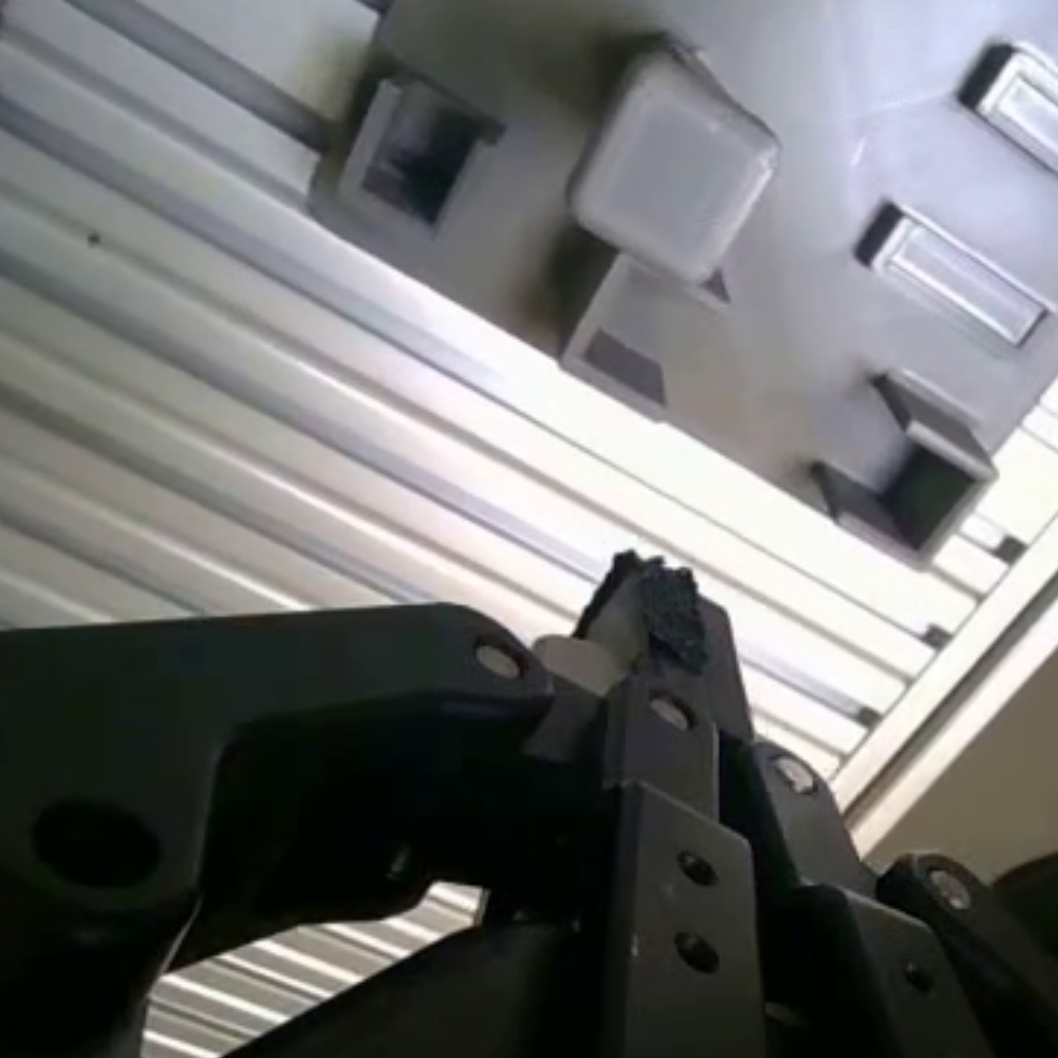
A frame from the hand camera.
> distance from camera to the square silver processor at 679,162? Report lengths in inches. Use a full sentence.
From where the picture was taken, the square silver processor at 679,162 is about 7.5 inches away.
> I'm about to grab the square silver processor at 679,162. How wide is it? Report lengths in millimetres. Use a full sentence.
For the square silver processor at 679,162, the width is 28 millimetres.
